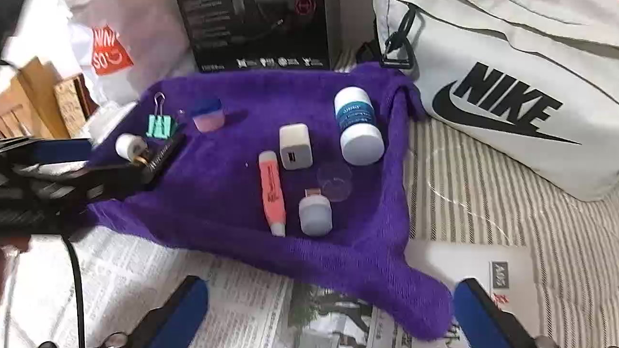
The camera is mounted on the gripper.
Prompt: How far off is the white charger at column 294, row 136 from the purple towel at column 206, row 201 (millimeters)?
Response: 97 mm

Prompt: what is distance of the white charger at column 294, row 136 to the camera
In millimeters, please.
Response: 247 mm

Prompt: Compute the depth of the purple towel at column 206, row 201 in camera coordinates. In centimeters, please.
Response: 24 cm

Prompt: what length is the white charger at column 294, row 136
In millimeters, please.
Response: 40 mm

